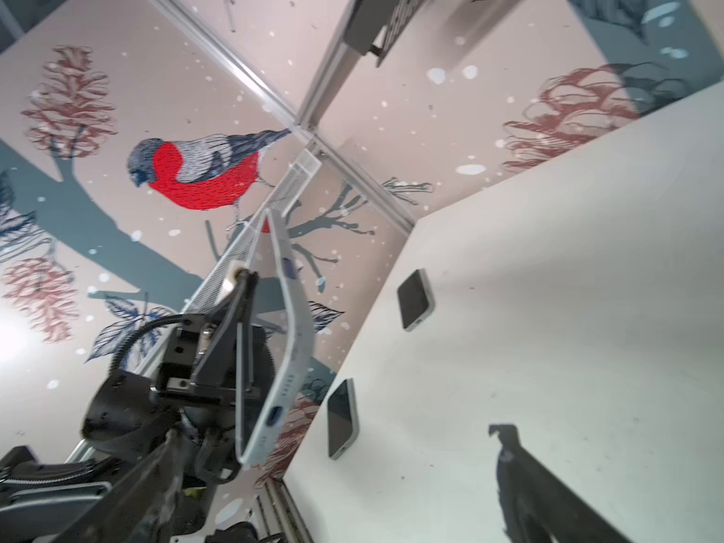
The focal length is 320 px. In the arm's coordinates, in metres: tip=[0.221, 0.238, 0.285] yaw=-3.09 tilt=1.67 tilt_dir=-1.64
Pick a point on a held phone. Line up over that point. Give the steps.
Held phone: at (290, 340)
Where the gripper would land: below the picture
Gap right in the picture ≈ 0.001 m
Gap up in the picture ≈ 0.035 m
Picture right, in the arm's axes = (cos(yaw), sin(yaw)) = (cos(-3.09), sin(-3.09)) = (-0.999, -0.052)
Picture up, in the arm's axes = (-sin(yaw), cos(yaw)) = (0.052, -0.999)
Move = gap right × picture right + gap up × picture up = 0.001 × (-0.999, -0.052) + 0.035 × (0.052, -0.999) = (0.001, -0.035) m
Goal = tip + move = (0.221, 0.238) + (0.001, -0.035) = (0.222, 0.203) m
Length of the move = √(0.001² + (-0.035)²) = 0.035 m
Already lined up (within 0.02 m)? 0.035 ≥ 0.02, so no
